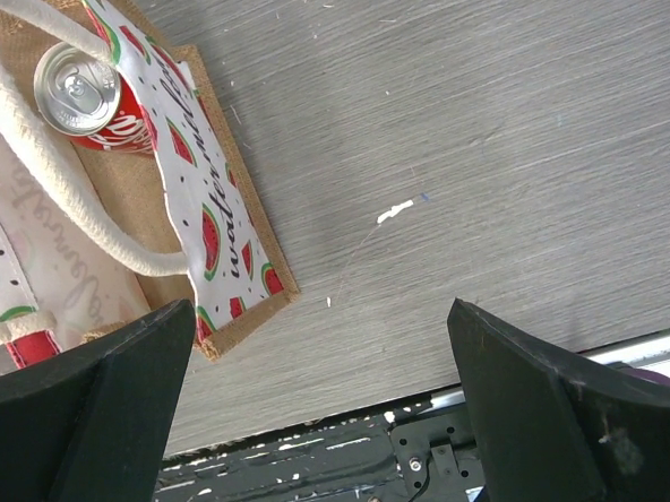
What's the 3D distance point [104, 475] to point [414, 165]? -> approx. 0.304 metres
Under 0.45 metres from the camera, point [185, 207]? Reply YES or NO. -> YES
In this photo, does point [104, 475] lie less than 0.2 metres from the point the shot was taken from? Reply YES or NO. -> YES
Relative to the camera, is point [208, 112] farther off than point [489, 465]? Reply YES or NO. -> YES
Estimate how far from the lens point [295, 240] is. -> approx. 0.367 metres
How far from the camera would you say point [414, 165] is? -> approx. 0.350 metres
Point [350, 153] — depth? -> approx. 0.354 metres
